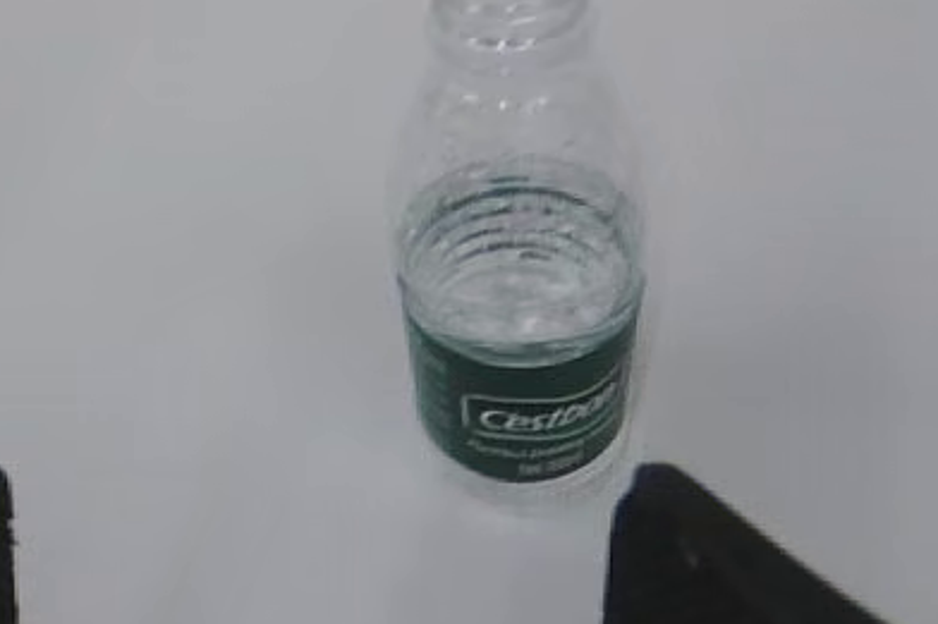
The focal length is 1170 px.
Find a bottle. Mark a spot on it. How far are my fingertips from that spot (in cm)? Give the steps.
Where the fingertips would meet: pixel (300, 509), depth: about 12.1 cm
Bottle: pixel (525, 268), depth: about 26.3 cm
Forward = object depth - fingertip depth = 26.3 - 12.1 = 14.2 cm
Right of the fingertips: about 4.9 cm
Down from the fingertips: about -2.4 cm
Total distance = sqrt(forward^2 + right^2 + down^2) = sqrt(14.2^2 + 4.9^2 + (-2.4)^2) = 15.2 cm
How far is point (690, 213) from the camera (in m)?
0.400
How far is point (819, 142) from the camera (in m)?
0.412
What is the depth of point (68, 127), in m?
0.475
